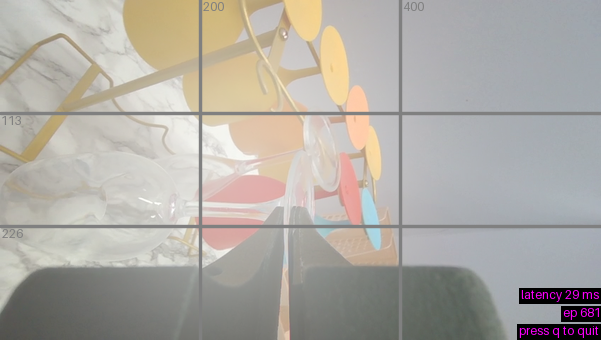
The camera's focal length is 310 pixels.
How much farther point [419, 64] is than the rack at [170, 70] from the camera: 28 cm.
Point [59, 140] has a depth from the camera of 38 cm.
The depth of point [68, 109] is 35 cm.
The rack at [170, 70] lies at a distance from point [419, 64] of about 45 cm.
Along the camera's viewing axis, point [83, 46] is 42 cm out.
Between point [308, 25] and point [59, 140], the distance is 34 cm.
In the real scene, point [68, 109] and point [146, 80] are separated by 13 cm, point to point.
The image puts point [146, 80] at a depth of 29 cm.
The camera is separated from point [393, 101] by 63 cm.
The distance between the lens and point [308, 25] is 26 cm.
